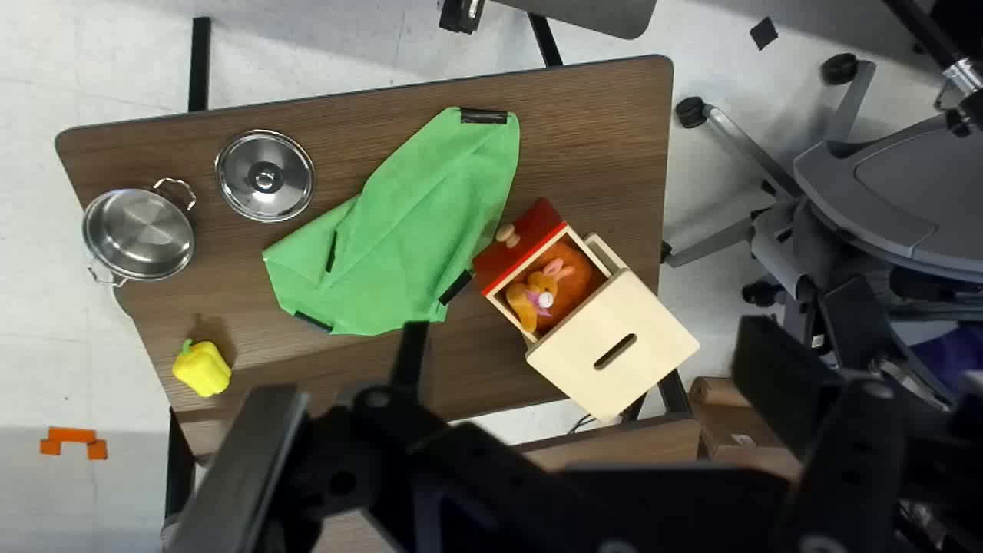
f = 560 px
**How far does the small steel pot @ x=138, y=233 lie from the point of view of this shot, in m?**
Roughly 0.588 metres

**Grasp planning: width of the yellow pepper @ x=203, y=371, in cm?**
Roughly 6.4 centimetres

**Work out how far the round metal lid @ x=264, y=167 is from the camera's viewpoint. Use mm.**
Roughly 580 millimetres

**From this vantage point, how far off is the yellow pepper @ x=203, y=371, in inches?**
Roughly 25.0 inches

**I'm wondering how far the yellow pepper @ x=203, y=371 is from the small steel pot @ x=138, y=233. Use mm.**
Roughly 165 millimetres

